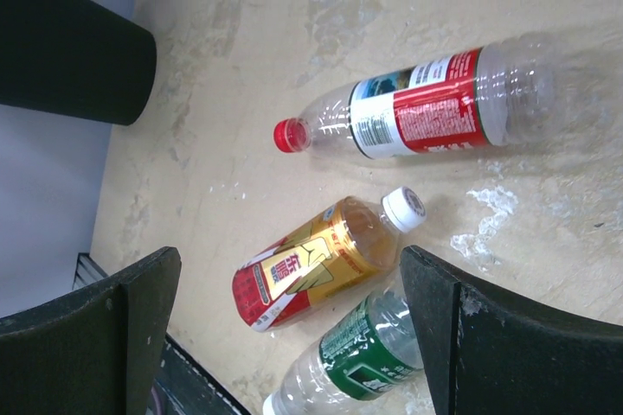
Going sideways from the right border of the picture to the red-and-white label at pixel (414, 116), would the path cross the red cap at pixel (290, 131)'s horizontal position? No.
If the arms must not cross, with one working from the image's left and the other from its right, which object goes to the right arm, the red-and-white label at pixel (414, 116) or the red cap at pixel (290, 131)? The red-and-white label.
